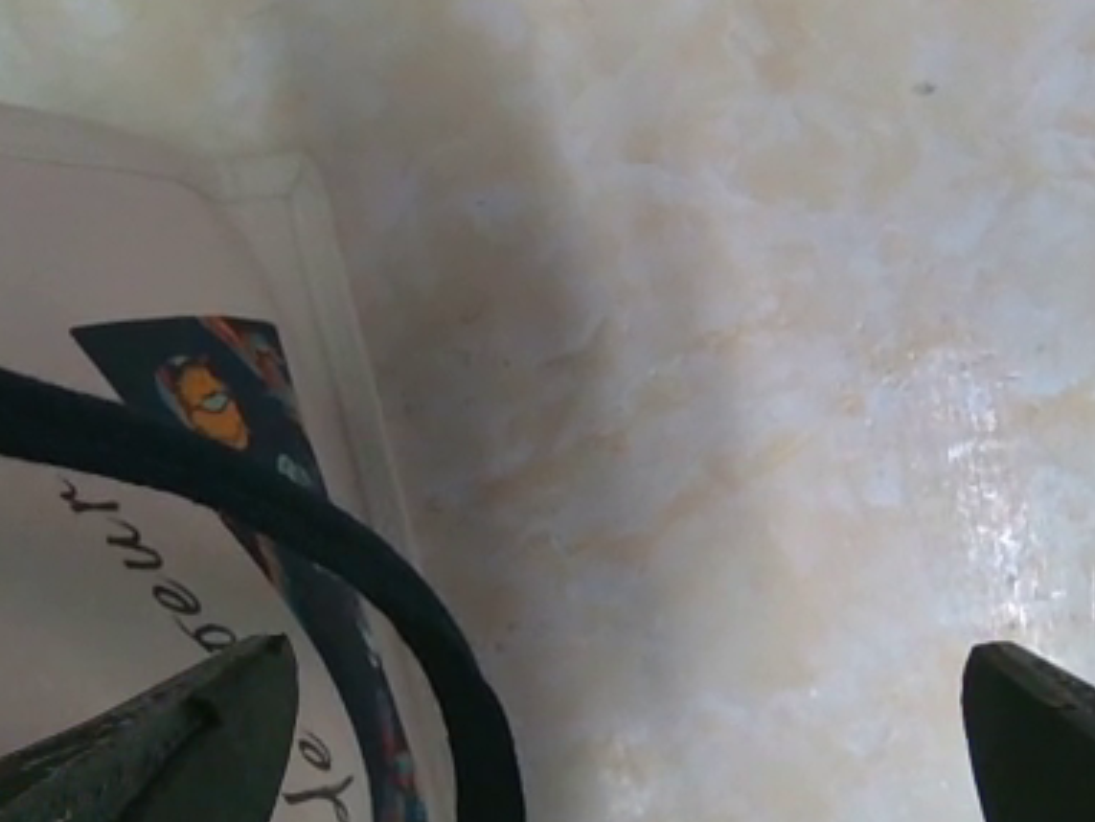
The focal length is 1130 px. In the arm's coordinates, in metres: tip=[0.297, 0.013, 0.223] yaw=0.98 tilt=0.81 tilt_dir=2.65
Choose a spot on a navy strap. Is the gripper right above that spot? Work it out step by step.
Navy strap: at (35, 421)
Where the gripper would land: (708, 517)
Gap right in the image ≈ -0.083 m
Gap up in the image ≈ 0.030 m
Image right, in the arm's axes = (cos(yaw), sin(yaw)) = (cos(0.98), sin(0.98)) = (0.557, 0.830)
Image up, in the arm's axes = (-sin(yaw), cos(yaw)) = (-0.830, 0.557)
Move = gap right × image right + gap up × image up = -0.083 × (0.557, 0.830) + 0.030 × (-0.830, 0.557) = (-0.071, -0.052) m
New position = tip + move = (0.297, 0.013) + (-0.071, -0.052) = (0.226, -0.039) m
Distance to move = √((-0.071)² + (-0.052)²) = 0.088 m
Lined up (within 0.02 m)? 0.088 ≥ 0.02, so no
